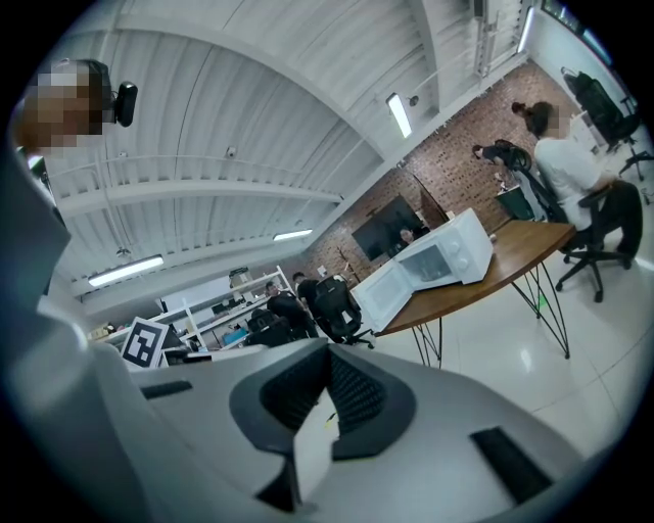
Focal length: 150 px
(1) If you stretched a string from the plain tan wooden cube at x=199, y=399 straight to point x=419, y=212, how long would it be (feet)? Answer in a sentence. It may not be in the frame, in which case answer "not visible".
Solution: not visible
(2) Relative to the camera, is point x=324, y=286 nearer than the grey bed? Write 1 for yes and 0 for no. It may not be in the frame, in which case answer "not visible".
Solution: not visible
